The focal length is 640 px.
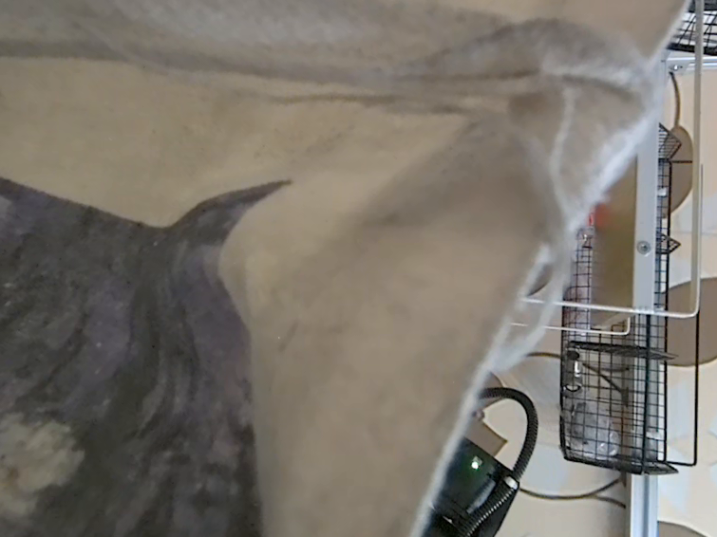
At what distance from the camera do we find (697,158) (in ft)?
2.78

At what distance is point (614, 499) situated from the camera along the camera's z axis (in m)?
0.84

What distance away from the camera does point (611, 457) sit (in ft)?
2.60

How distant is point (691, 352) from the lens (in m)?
0.83
